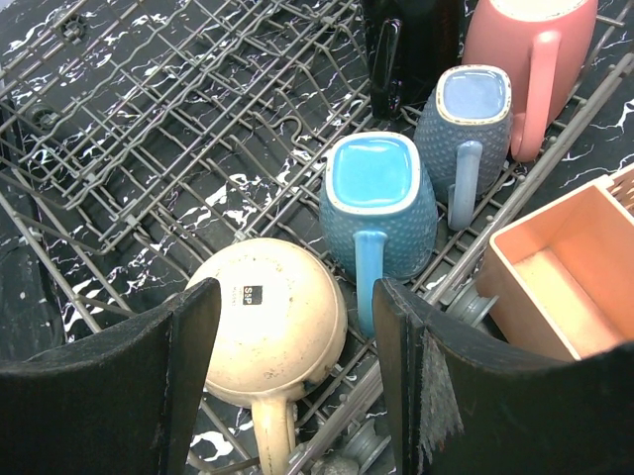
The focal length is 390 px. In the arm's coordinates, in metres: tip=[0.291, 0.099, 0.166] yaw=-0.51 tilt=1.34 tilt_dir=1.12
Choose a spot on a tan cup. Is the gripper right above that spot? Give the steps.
Tan cup: pixel (280, 338)
Going straight down, the gripper lands at: (333, 327)
Gap right in the image: about -0.024 m
Gap up in the image: about -0.009 m
Image right, in the arm's axes = (cos(yaw), sin(yaw)) = (cos(-0.51), sin(-0.51)) = (0.873, -0.488)
Image up, in the arm's axes = (-sin(yaw), cos(yaw)) = (0.488, 0.873)
Move = gap right * image right + gap up * image up = -0.024 * (0.873, -0.488) + (-0.009) * (0.488, 0.873) = (-0.025, 0.004) m
Goal = tip + move = (0.291, 0.099) + (-0.025, 0.004) = (0.266, 0.103) m
Distance to move = sqrt((-0.025)^2 + 0.004^2) = 0.025 m
Lined up (within 0.02 m)? 0.025 >= 0.02, so no
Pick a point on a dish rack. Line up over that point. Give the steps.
Dish rack: pixel (168, 128)
Going straight down, the gripper lands at: (333, 327)
Gap right in the image: about -0.188 m
Gap up in the image: about 0.244 m
Image right, in the arm's axes = (cos(yaw), sin(yaw)) = (cos(-0.51), sin(-0.51)) = (0.873, -0.488)
Image up, in the arm's axes = (-sin(yaw), cos(yaw)) = (0.488, 0.873)
Move = gap right * image right + gap up * image up = -0.188 * (0.873, -0.488) + 0.244 * (0.488, 0.873) = (-0.045, 0.305) m
Goal = tip + move = (0.291, 0.099) + (-0.045, 0.305) = (0.246, 0.404) m
Distance to move = sqrt((-0.045)^2 + 0.305^2) = 0.308 m
Already lined up (within 0.02 m)? 0.308 >= 0.02, so no
